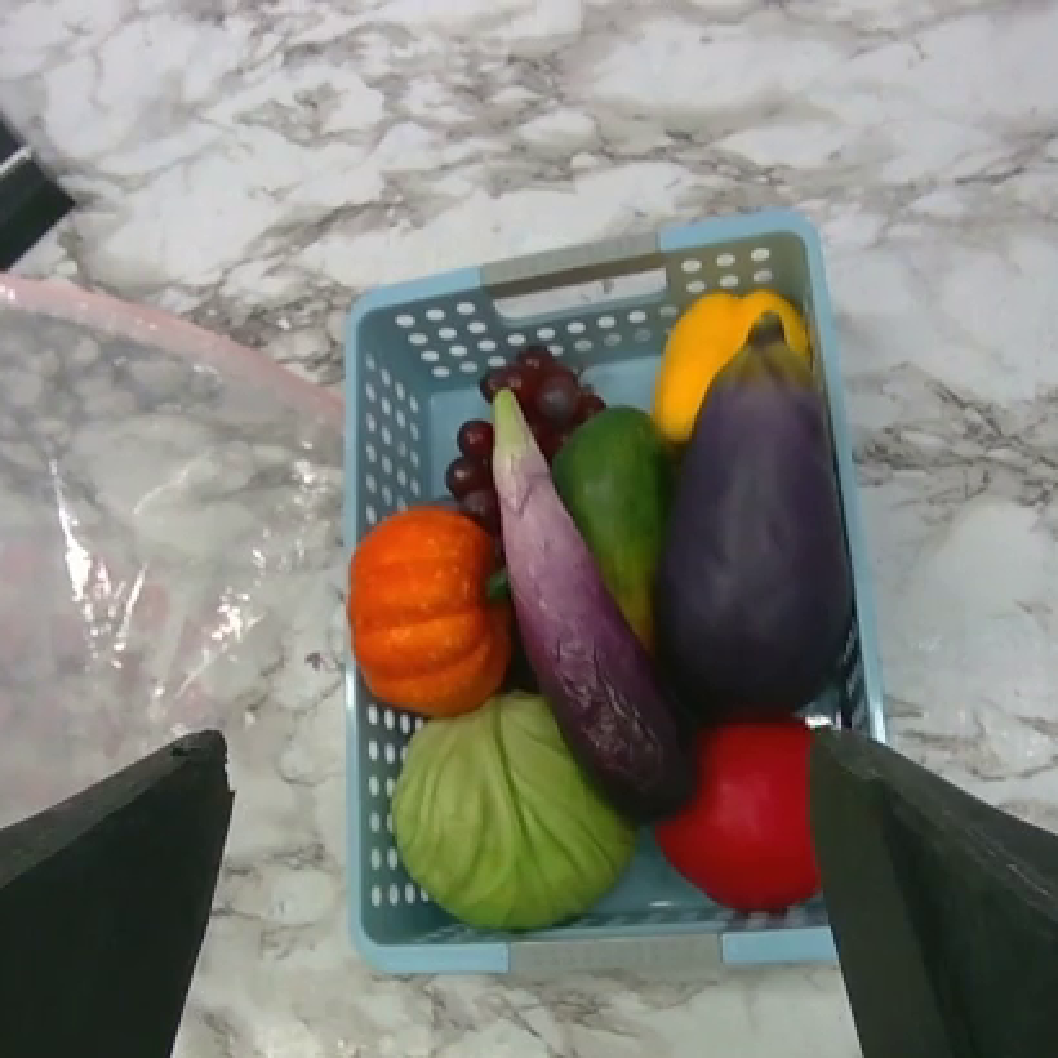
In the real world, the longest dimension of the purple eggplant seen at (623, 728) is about 143 millimeters.
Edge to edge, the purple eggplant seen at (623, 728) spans 36 millimeters.
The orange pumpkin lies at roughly 379 millimeters from the camera.
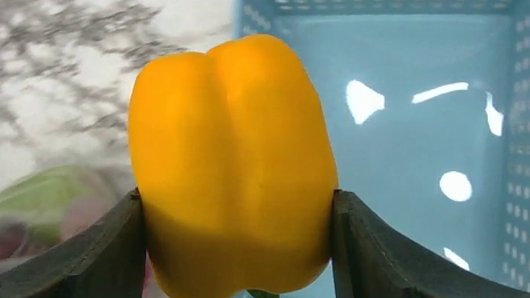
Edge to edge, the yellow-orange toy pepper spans 59 millimeters.
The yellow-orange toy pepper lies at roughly 126 millimeters from the camera.
